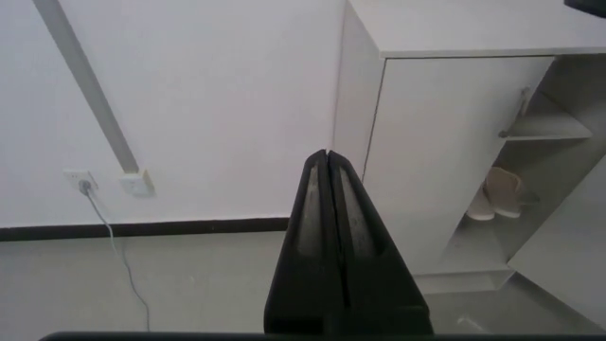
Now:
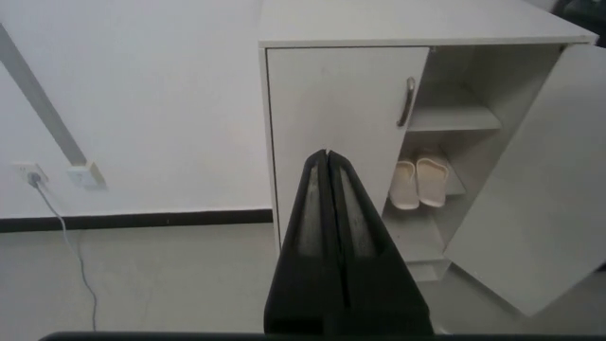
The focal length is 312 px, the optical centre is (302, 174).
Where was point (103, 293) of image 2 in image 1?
[154, 302]
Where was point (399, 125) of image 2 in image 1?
[501, 135]
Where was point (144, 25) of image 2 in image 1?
[217, 31]
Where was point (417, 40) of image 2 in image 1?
[542, 49]
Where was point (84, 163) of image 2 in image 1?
[137, 171]
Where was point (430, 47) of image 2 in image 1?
[555, 57]
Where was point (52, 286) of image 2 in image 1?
[103, 295]
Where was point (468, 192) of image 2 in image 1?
[542, 203]
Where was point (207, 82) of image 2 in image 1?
[273, 89]
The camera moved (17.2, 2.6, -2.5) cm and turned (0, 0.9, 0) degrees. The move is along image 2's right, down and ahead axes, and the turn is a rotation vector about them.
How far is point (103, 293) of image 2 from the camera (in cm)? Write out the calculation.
Same point in image 1: (154, 302)
Lens distortion: small
Without the rotation = (154, 302) rotated by (0, -0.9, 0) degrees = (148, 303)
Disparity in x = 148 - 103 = 45 px
Pixels from centre = 148 - 302 = -154 px
Depth = (focal length × move right - pixels from centre × move ahead) / disparity = (312 × 17.2 - (-154) × (-2.5)) / 45 = (5366.4 - 385) / 45 = 4981.4 / 45 = 110.7 cm
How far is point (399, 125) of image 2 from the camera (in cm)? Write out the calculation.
Same point in image 1: (501, 135)
Lens distortion: small
Without the rotation = (501, 135) rotated by (0, -0.9, 0) degrees = (494, 135)
Disparity in x = 494 - 399 = 95 px
Pixels from centre = 494 - 302 = 192 px
Depth = (focal length × move right - pixels from centre × move ahead) / disparity = (312 × 17.2 - 192 × (-2.5)) / 95 = (5366.4 - (-480)) / 95 = 5846.4 / 95 = 61.5 cm
